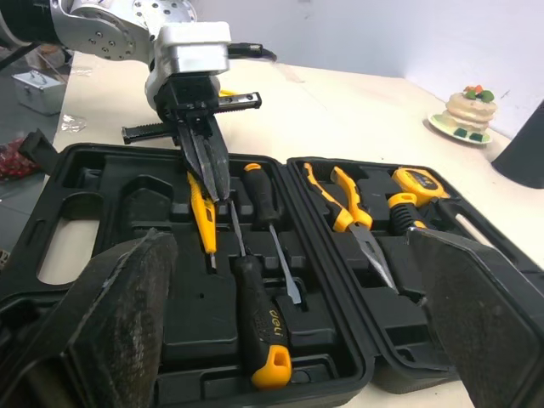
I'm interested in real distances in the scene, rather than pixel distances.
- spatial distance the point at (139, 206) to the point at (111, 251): 0.199 metres
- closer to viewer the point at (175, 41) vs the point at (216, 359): the point at (216, 359)
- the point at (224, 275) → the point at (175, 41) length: 0.163 metres
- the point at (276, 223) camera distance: 0.267 metres
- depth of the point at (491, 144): 0.635 metres
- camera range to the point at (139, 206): 0.263 metres
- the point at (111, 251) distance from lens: 0.075 metres
